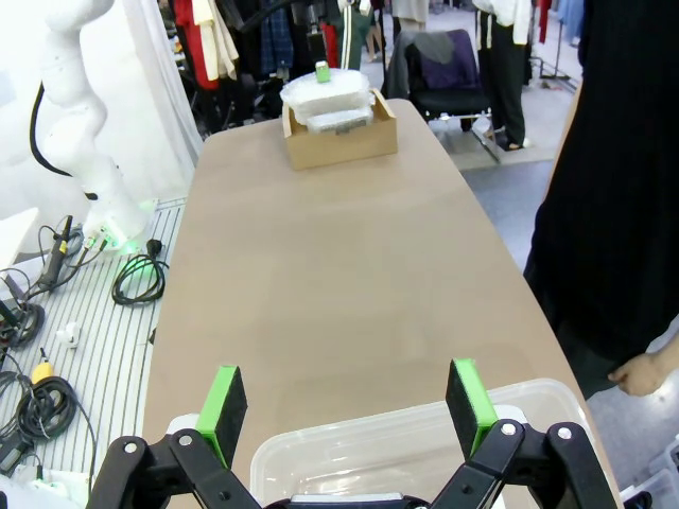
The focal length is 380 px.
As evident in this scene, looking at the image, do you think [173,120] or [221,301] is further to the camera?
[173,120]

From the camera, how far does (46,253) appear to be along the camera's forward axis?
100.4 centimetres

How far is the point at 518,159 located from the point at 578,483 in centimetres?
264.1

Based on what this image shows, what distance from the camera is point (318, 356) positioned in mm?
518

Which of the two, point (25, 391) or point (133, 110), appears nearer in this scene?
point (25, 391)

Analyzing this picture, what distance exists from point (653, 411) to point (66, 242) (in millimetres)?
2167

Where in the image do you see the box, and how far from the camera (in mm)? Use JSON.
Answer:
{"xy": [340, 138], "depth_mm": 801}

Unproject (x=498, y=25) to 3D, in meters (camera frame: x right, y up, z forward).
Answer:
(0.929, 1.385, 1.840)

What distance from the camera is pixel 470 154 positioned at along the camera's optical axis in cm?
242.3

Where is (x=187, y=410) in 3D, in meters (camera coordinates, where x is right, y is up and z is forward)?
(-0.209, -0.205, 0.478)

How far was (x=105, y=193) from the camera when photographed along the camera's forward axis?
2.787ft

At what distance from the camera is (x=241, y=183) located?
840 mm

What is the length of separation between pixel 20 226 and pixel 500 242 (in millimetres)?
1358

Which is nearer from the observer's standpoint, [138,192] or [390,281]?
[390,281]

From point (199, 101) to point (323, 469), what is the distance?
7.868 ft

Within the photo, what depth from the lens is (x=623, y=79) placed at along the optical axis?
0.383 meters

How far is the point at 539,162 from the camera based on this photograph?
2.313 m

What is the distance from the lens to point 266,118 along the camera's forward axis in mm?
3029
